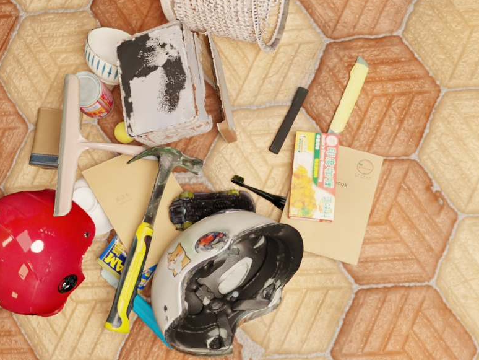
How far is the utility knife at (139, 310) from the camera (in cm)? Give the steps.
Edge pixels: (101, 270), (171, 348)
Physical size across the line of sight: about 19.1 cm
Apparent size = sqrt((171 - 101)^2 + (348 - 270)^2) = 105 px
Focal length: about 570 px
Depth = focal length * physical size / apparent size = 570 * 19.1 / 105 = 103.7 cm
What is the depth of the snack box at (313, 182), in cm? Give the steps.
Edge pixels: (320, 133), (311, 220)
Physical size across the line of sight: about 15.3 cm
Apparent size = sqrt((320 - 311)^2 + (220 - 133)^2) = 87 px
Depth = focal length * physical size / apparent size = 570 * 15.3 / 87 = 100.2 cm
